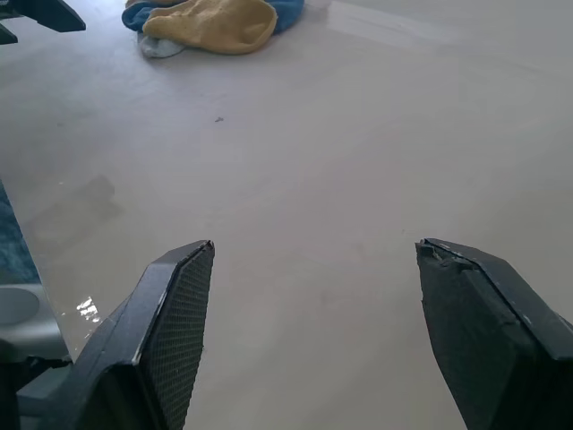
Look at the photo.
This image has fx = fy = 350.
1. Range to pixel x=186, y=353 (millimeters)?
Pixel x=186, y=353 sits about 75 mm away.
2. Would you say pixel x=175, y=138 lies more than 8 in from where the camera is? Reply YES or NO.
YES.
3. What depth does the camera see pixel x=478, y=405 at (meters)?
Close to 0.067 m.
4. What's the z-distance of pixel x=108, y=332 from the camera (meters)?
0.062 m, roughly.
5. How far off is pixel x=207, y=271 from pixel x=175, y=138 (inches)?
Looks like 9.4 in.
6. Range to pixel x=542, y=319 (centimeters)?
About 6.0 cm from the camera.
